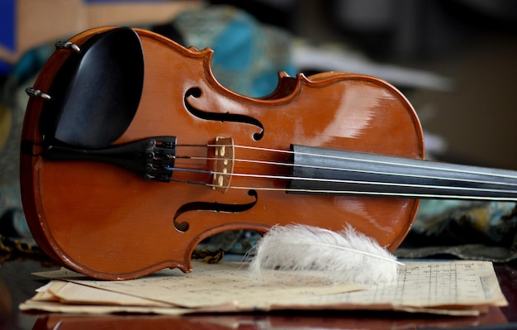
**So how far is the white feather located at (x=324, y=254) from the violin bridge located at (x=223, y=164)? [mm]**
108mm

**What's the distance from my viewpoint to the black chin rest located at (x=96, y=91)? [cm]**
76.2cm

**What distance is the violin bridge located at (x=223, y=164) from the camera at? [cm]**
79.3cm

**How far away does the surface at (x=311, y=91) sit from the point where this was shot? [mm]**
839mm

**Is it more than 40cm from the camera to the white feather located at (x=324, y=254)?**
Yep

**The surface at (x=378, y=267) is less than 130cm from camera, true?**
Yep

